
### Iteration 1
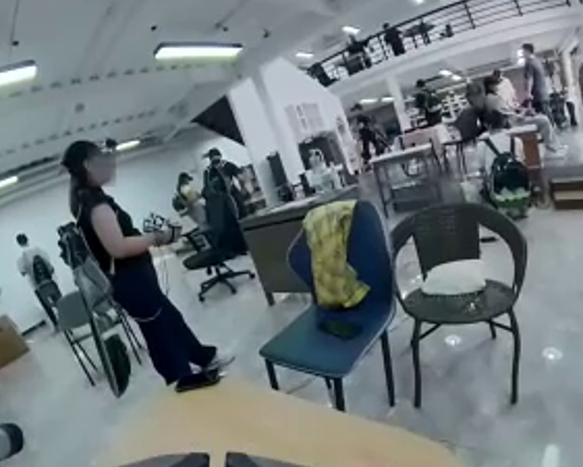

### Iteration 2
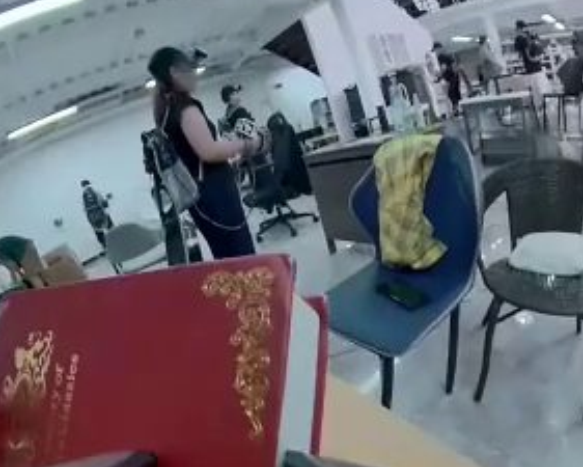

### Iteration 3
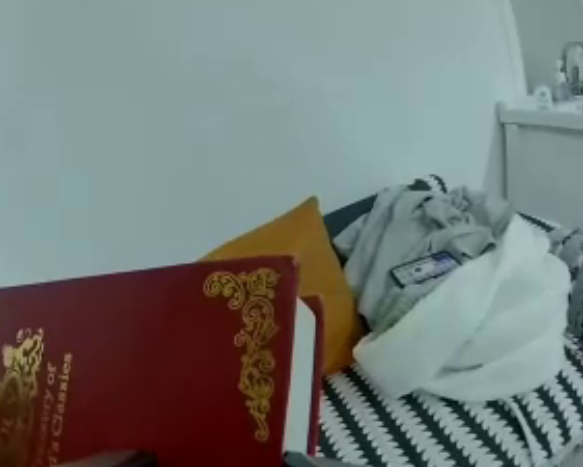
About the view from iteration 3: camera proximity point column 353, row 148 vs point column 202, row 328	Point column 202, row 328
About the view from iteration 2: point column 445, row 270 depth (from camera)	3.1 ft
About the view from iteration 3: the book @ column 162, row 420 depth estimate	0.3 ft
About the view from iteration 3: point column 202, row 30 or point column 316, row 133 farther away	Point column 316, row 133
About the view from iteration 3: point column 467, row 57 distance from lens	3.2 ft
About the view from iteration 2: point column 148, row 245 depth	6.9 ft
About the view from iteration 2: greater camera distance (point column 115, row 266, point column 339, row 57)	Point column 339, row 57
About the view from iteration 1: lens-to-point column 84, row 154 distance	4.2 ft
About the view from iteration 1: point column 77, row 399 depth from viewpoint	5.9 ft
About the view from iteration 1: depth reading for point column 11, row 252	12.8 ft
